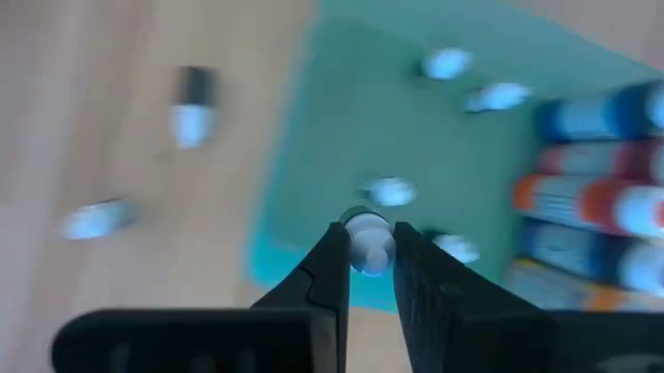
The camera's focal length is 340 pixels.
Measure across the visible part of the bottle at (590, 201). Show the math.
Actual size ≈ 3.4 cm
Edge pixels: (587, 228), (593, 176)
Size in the image = √((593 - 587)² + (228 - 176)²) = 52 px
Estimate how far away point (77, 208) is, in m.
0.201
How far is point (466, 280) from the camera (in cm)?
6.7
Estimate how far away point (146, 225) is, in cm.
21.1
